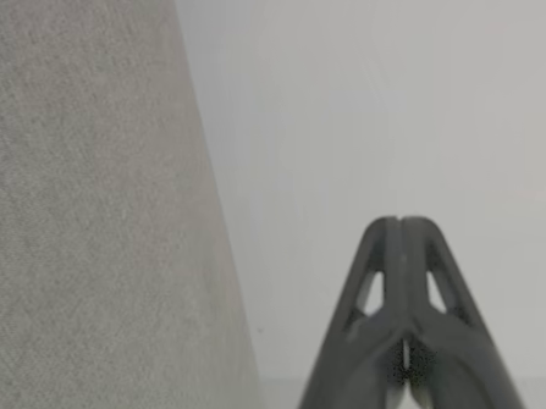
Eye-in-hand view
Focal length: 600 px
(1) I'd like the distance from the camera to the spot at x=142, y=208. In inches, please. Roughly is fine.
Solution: 11
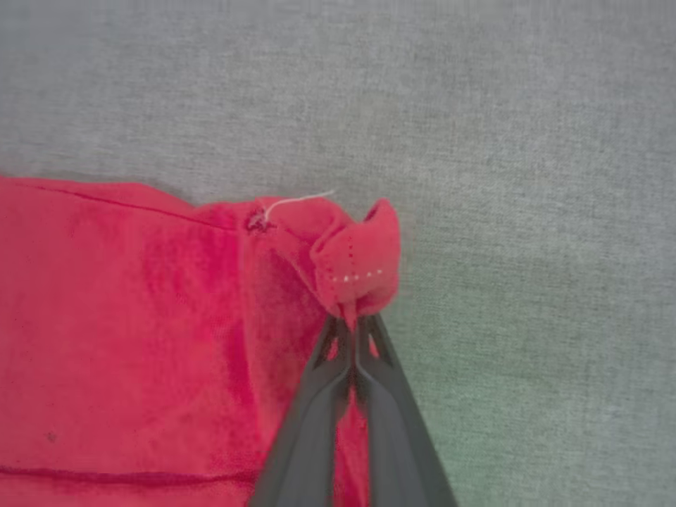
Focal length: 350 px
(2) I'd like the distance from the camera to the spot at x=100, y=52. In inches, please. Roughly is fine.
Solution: 6
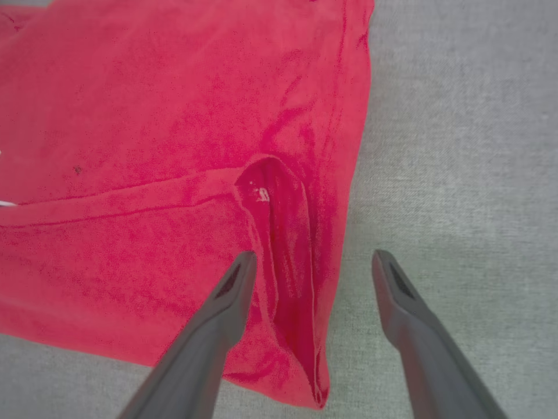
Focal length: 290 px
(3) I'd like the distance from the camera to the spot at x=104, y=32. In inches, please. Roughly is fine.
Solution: 7
